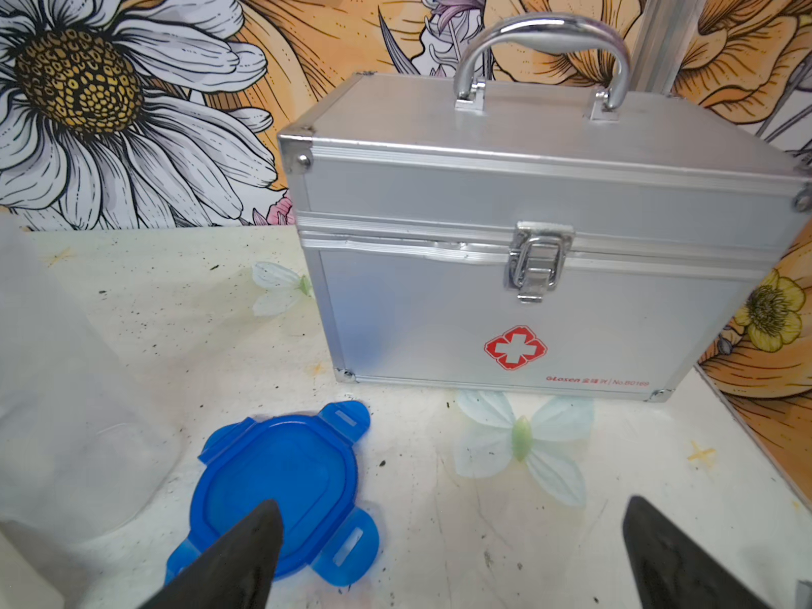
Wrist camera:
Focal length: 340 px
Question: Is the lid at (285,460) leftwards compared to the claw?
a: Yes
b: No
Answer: a

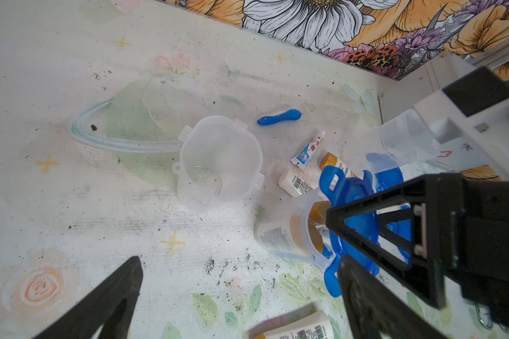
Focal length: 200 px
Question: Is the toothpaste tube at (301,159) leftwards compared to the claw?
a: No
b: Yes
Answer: a

